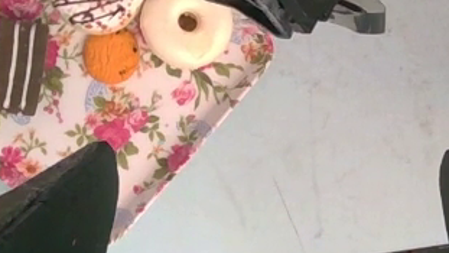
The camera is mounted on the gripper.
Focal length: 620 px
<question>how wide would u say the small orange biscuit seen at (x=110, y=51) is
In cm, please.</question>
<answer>4.0 cm</answer>
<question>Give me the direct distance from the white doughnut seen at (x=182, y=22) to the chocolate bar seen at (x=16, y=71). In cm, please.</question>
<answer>12.3 cm</answer>
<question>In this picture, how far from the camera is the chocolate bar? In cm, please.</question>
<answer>42.6 cm</answer>
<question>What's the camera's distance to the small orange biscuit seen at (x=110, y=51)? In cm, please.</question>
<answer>46.4 cm</answer>
